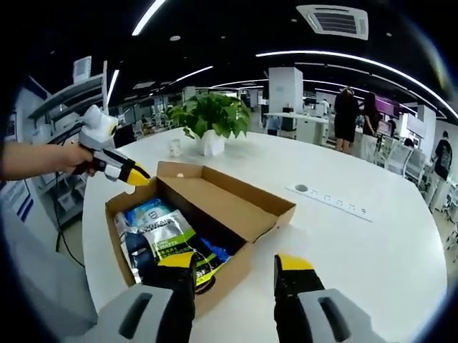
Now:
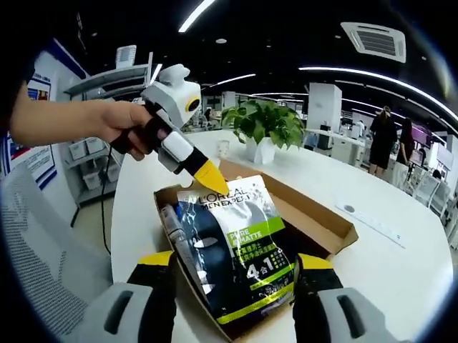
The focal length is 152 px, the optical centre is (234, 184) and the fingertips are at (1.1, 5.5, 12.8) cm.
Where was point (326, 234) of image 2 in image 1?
[263, 217]
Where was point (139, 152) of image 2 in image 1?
[89, 173]
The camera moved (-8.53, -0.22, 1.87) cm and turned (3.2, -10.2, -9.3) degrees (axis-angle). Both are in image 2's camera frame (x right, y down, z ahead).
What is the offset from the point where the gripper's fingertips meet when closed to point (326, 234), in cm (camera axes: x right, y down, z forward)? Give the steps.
Match in image 1: (263, 217)
Lens distortion: too large to triangulate
Depth ≈ 25.1 cm
Right of the camera ≈ 18.4 cm
Down from the camera ≈ 10.2 cm
From the fingertips = (right, down, depth) − fingertips = (18.4, 10.2, 25.1) − (1.1, 5.5, 12.8) = (17.3, 4.7, 12.3) cm
Between the fingers? no
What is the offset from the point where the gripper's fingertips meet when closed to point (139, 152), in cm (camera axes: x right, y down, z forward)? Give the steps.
Match in image 1: (89, 173)
Lens distortion: too large to triangulate
Depth ≈ 18.5 cm
Right of the camera ≈ -13.8 cm
Down from the camera ≈ -4.6 cm
From the fingertips = (right, down, depth) − fingertips = (-13.8, -4.6, 18.5) − (1.1, 5.5, 12.8) = (-14.9, -10.1, 5.7) cm
Between the fingers? no
